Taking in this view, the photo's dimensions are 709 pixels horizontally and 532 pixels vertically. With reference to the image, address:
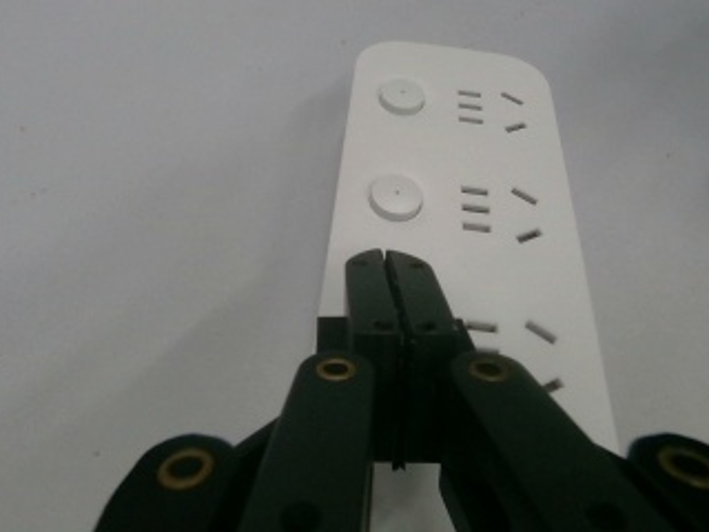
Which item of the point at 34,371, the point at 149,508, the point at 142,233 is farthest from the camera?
the point at 142,233

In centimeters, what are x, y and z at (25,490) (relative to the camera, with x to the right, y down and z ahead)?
(-8.0, 5.5, 11.3)

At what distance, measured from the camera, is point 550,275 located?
0.407 feet

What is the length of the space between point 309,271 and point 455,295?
0.172ft

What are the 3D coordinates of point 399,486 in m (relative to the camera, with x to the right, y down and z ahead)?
(0.008, 0.037, 0.081)

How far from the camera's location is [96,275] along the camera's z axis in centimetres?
14.4

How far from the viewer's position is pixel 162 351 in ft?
0.440

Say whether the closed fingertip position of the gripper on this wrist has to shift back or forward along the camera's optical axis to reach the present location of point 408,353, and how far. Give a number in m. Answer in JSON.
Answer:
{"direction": "back", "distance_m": 0.037}

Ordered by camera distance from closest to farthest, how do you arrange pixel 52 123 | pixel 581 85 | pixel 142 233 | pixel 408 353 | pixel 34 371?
pixel 408 353 → pixel 34 371 → pixel 142 233 → pixel 52 123 → pixel 581 85

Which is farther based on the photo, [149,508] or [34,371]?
[34,371]

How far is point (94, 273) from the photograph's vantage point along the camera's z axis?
145mm

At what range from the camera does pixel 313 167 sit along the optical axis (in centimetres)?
17.6

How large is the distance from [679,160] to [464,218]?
12.2 centimetres

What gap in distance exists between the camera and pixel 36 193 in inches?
6.22

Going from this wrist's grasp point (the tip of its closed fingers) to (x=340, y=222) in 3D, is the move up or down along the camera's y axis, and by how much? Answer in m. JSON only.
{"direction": "up", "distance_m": 0.019}

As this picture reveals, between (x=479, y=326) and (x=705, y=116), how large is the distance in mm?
174

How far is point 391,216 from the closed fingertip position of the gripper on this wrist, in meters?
0.025

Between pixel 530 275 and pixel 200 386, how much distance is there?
0.092 meters

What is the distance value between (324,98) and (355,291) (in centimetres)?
13.0

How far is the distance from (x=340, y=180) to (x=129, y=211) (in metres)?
0.075

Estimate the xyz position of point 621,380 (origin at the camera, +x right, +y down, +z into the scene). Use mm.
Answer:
(78, 34, 144)

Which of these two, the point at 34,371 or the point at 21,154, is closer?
the point at 34,371

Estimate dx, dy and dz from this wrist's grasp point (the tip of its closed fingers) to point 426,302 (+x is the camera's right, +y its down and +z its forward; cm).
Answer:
(0.8, -0.1, -2.9)

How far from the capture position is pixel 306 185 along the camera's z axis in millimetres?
171

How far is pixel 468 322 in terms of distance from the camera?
0.115 metres

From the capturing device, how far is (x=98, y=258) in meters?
0.147

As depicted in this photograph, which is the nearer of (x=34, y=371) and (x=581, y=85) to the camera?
(x=34, y=371)
